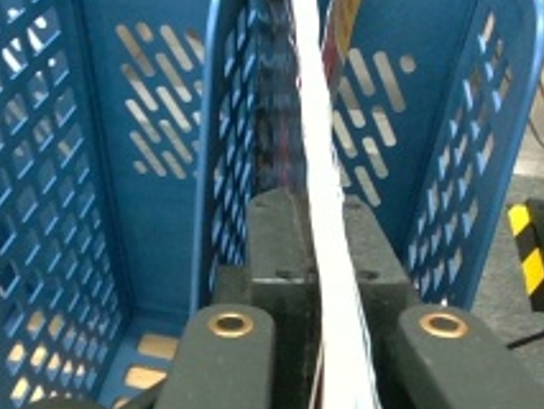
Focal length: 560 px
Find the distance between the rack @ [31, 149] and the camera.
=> Close to 22 cm.
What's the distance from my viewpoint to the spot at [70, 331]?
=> It's roughly 29 cm from the lens.
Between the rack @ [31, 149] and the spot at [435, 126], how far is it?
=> 17 cm or so.
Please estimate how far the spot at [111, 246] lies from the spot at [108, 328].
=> My estimate is 6 cm.
